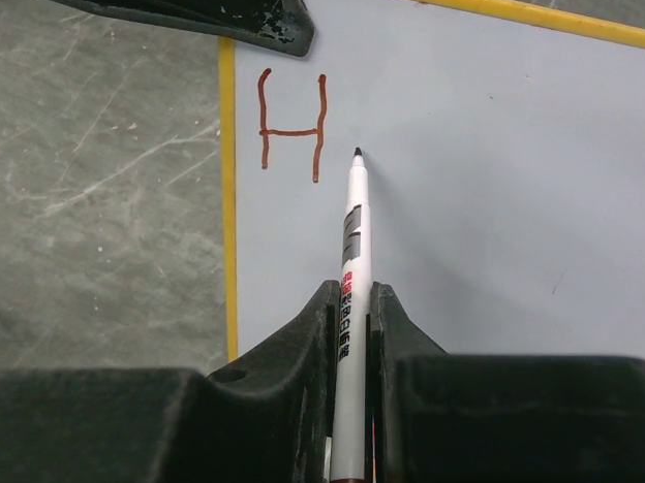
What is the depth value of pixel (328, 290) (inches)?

Roughly 6 in from the viewpoint.

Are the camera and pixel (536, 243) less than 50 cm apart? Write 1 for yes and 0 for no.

1

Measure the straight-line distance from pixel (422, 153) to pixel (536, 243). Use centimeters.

About 9 cm apart.

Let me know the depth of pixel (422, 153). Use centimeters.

It's roughly 21 cm from the lens.

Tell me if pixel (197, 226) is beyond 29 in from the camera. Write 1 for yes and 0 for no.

0

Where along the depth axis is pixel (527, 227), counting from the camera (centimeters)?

23 cm.

